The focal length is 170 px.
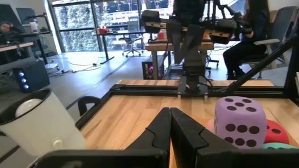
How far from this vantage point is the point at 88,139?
514mm

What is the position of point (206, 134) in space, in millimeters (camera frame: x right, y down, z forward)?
(24, 21, 69)

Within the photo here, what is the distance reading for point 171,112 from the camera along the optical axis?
97 mm

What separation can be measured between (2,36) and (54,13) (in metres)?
2.016

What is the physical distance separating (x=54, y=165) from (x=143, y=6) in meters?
4.716

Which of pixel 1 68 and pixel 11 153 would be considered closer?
pixel 11 153

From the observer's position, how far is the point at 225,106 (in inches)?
12.19

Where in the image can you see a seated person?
(251,24)

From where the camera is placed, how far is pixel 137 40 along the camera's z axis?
15.426 ft

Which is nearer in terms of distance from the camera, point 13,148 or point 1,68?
point 13,148

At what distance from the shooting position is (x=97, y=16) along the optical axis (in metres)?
4.625

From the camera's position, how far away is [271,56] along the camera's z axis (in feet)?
1.890

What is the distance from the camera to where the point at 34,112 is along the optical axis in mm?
311

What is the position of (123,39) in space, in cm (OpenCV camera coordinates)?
(-73.8, -124.6, 478.0)

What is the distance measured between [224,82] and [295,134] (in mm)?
392

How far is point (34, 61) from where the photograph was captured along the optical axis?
3317 millimetres

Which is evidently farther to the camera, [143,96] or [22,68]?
[22,68]

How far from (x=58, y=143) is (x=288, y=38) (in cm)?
75.3
